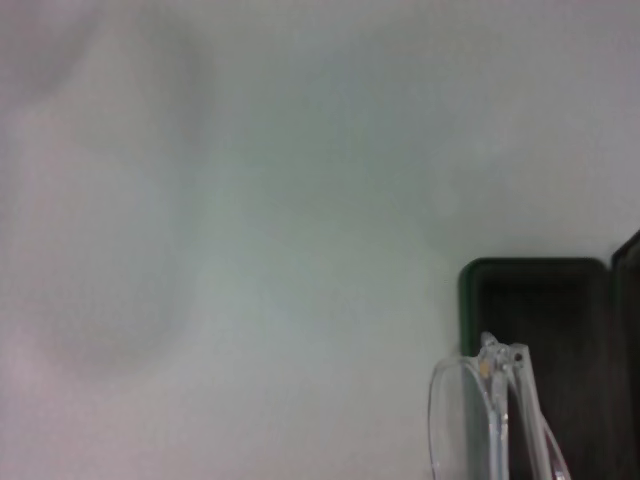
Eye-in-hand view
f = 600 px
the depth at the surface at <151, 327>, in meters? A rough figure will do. 0.27 meters
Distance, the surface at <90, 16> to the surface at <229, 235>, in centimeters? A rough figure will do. 13 centimeters
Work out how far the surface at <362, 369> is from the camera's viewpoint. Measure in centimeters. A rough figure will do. 27 centimeters
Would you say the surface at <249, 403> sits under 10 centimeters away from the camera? No
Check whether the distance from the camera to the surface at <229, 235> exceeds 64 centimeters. No
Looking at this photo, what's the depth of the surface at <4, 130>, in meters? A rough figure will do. 0.29 meters
